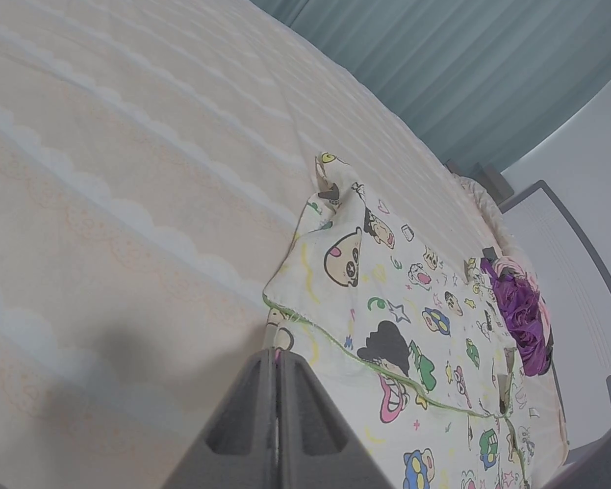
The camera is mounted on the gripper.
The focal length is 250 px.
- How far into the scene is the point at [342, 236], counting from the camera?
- 7.5 inches
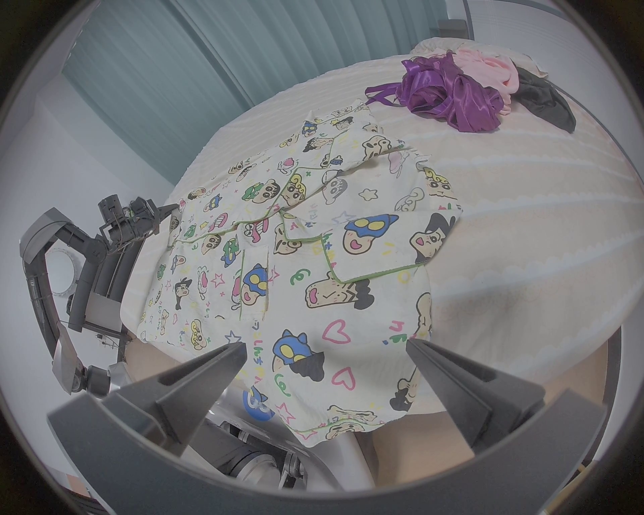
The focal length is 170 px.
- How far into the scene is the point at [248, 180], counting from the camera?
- 13.1 inches
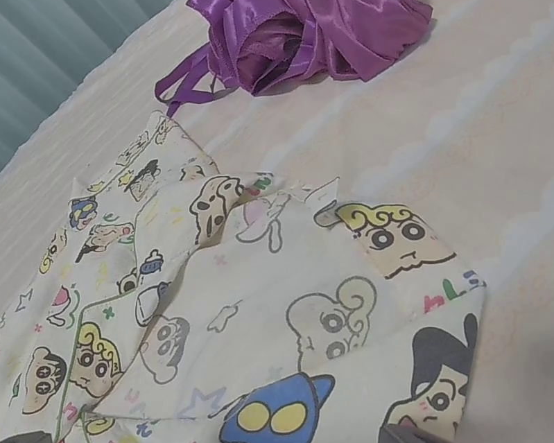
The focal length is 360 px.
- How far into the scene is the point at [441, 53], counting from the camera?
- 9.3 inches
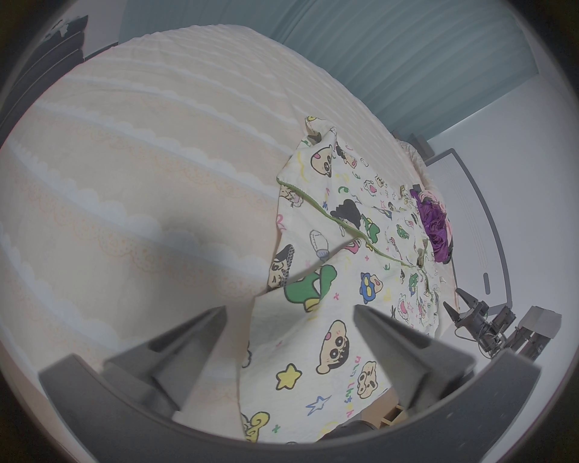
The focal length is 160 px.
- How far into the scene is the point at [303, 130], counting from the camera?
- 9.4 inches
